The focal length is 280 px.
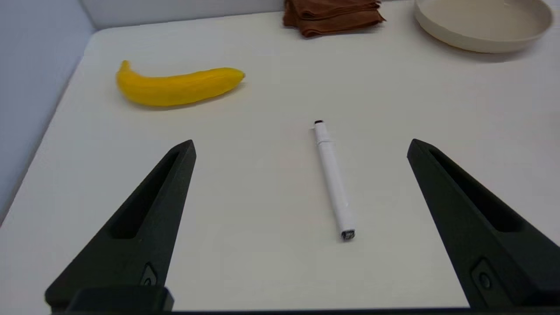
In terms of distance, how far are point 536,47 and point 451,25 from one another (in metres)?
0.13

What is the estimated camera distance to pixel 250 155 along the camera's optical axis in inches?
13.59

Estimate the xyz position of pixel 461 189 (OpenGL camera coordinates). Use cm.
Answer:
(5.8, -0.9, -9.1)

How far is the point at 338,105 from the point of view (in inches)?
15.39

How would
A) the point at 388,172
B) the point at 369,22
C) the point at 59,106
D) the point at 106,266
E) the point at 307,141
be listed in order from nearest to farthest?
1. the point at 106,266
2. the point at 388,172
3. the point at 307,141
4. the point at 59,106
5. the point at 369,22

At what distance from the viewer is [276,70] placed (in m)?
0.44

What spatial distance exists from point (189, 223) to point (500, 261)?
0.28 m

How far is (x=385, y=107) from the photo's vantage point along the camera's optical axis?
15.16 inches

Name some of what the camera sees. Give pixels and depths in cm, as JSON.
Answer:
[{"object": "black marker", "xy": [334, 178], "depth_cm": 31.9}, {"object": "yellow banana", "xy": [175, 86], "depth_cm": 38.3}]

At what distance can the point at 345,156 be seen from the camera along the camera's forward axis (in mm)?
339

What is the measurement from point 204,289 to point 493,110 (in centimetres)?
41.7

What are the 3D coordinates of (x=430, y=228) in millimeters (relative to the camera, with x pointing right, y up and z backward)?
(147, -67, -282)

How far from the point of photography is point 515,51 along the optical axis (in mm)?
450

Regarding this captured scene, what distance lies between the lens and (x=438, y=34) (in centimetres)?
45.8

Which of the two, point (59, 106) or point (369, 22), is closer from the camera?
point (59, 106)

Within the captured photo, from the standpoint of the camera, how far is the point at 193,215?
0.30 meters

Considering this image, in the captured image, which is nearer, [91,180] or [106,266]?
[106,266]

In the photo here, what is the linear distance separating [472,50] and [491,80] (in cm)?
6.5
